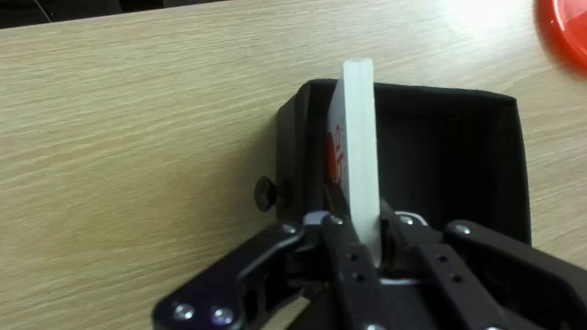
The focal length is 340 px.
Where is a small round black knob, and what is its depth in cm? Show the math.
Location: (265, 193)
Edges: (265, 176), (265, 211)
Size in the image = 211 - 176 = 35 px
True size ~ 2.3 cm
Depth = focal length * true size / size in the image = 340 * 2.3 / 35 = 22.3 cm
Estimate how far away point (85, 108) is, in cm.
22.7
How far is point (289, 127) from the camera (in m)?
0.217
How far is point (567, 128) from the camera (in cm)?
34.4
